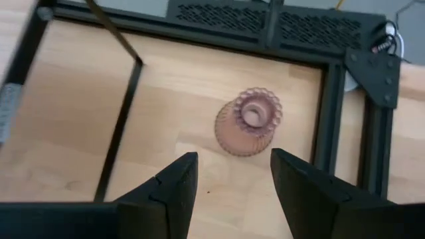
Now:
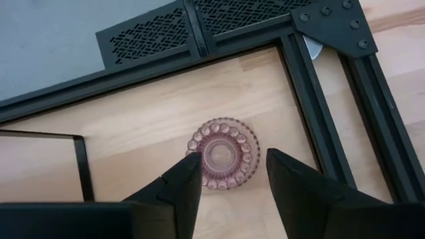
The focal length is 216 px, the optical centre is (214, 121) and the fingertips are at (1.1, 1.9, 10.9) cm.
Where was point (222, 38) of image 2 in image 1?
[287, 43]
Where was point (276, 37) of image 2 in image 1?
[326, 62]
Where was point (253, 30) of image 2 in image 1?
[313, 49]
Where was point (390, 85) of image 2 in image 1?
[393, 140]
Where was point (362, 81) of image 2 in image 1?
[374, 124]
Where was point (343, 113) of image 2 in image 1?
[348, 143]
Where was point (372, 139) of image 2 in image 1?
[360, 170]
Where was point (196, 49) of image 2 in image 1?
[264, 40]
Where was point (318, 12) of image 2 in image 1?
[366, 59]
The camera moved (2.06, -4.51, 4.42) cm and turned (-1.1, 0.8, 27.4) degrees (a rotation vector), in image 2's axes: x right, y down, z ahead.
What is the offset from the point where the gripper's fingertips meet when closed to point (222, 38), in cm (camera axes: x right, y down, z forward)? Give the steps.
Same point in image 1: (287, 43)
Lens distortion: small
With the camera's turn undone = (287, 43) rotated by (1.1, -0.8, -27.4) degrees = (239, 14)
Parallax in y = 14 - 38 = -24 px
Pixels from centre = 14 - 121 = -107 px
Depth = (focal length * move down - pixels from centre * move ahead) / parallax = (216 * (-4.51) - (-107) * 4.42) / (-24) = (-974.16 - (-472.94)) / (-24) = -501.22 / (-24) = 20.9 cm
Right of the camera = (x - centre x) * depth / focal length = (222 - 214) * 20.9 / 216 = 0.8 cm
Down from the camera = (y - centre y) * depth / focal length = (38 - 121) * 20.9 / 216 = -8.0 cm
From the fingertips = (right, down, depth) - fingertips = (0.8, -8.0, 20.9) - (1.1, 1.9, 10.9) = (-0.3, -9.9, 10.0) cm
Between the fingers? no
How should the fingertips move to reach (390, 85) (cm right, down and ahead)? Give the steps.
Same point in image 1: (393, 140)
Lens distortion: small
With the camera's turn undone = (393, 140) rotated by (1.1, -0.8, -27.4) degrees = (376, 53)
Parallax in y = 53 - 85 = -32 px
Pixels from centre = 53 - 121 = -68 px
Depth = (focal length * move down - pixels from centre * move ahead) / parallax = (216 * (-4.51) - (-68) * 4.42) / (-32) = (-974.16 - (-300.56)) / (-32) = -673.6 / (-32) = 21.1 cm
Right of the camera ~ 17.5 cm
Down from the camera ~ -3.6 cm
From the fingertips = (right, down, depth) - fingertips = (17.5, -3.6, 21.1) - (1.1, 1.9, 10.9) = (16.4, -5.5, 10.2) cm
Between the fingers? no
